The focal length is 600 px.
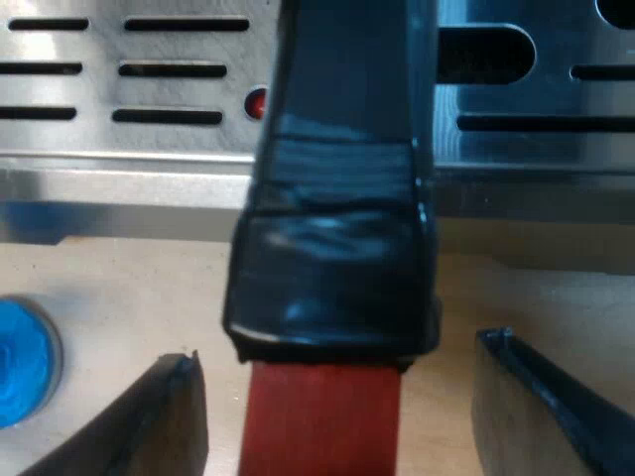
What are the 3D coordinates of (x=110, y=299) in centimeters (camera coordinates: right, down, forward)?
(-8.8, 2.1, 24.7)

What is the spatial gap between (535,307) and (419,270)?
17.0cm

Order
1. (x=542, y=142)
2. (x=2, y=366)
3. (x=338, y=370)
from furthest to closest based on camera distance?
1. (x=2, y=366)
2. (x=542, y=142)
3. (x=338, y=370)

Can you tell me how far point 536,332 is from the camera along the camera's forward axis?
0.741ft

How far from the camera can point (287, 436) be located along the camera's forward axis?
74mm

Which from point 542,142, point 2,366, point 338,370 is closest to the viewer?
point 338,370

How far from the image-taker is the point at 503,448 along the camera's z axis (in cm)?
10.3

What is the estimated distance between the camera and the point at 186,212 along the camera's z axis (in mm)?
200

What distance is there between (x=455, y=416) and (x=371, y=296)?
0.552ft

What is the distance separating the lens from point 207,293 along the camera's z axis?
9.57 inches

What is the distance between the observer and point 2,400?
22.8 centimetres

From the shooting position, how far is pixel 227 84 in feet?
0.642

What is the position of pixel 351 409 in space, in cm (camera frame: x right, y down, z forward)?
(0.3, 1.9, 7.3)

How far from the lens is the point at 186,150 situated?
0.635 ft

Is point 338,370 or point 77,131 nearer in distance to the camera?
point 338,370

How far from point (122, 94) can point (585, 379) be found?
0.620 ft

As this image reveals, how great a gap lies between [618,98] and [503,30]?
40 millimetres

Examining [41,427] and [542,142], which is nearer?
[542,142]

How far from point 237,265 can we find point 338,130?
0.021 meters

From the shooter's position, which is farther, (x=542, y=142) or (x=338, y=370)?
(x=542, y=142)

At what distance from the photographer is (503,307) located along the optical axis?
0.229m

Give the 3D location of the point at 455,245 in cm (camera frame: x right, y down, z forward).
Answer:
(4.4, -0.1, 20.7)

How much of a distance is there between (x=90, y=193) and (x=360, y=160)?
14.8 centimetres
